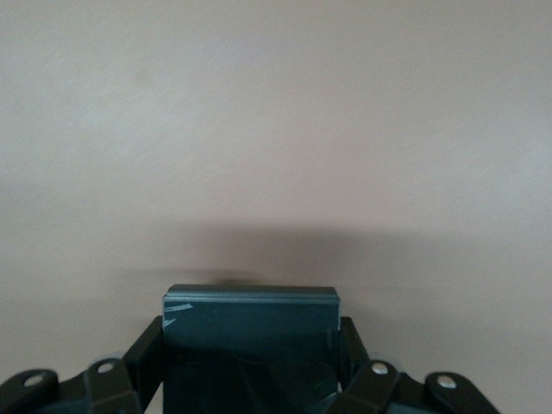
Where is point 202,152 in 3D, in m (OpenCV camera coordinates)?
(-0.042, -0.031, 0.185)

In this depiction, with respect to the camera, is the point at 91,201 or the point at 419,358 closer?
the point at 91,201

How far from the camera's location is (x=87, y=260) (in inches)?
7.24

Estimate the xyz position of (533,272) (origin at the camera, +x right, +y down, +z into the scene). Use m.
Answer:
(0.160, 0.040, 0.208)

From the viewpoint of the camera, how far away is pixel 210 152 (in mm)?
185

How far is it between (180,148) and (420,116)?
13.9 centimetres

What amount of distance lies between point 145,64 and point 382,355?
0.22 m

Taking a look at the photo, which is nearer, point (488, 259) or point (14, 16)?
point (14, 16)

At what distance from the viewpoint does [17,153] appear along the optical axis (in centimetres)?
17.6

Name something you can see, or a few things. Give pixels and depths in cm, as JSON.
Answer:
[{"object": "phone", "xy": [250, 315], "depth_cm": 13.8}]

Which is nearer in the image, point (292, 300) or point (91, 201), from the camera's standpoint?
point (292, 300)

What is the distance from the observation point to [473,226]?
20.2cm

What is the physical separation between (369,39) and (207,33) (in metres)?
0.09

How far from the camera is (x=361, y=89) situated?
0.623 feet

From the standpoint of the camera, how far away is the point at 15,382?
10.1 centimetres

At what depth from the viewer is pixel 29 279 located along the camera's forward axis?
0.597 ft

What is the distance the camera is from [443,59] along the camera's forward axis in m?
0.19

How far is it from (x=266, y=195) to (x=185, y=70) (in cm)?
8.1
